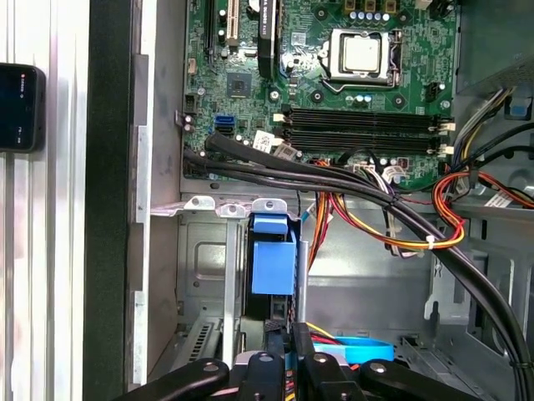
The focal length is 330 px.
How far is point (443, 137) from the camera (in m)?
0.293
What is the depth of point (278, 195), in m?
0.311
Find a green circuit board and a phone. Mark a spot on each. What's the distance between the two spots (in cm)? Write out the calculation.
Green circuit board: pixel (427, 62), depth ≈ 30.3 cm
Phone: pixel (22, 83), depth ≈ 30.1 cm
Gap in the image plane ≈ 37.5 cm
Depth gap = 30.3 − 30.1 = 0.2 cm
Straight-line distance = √(gap in the image plane² + depth gap²) = √(37.5² + 0.2²) = 37.5 cm
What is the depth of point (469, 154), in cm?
30.9
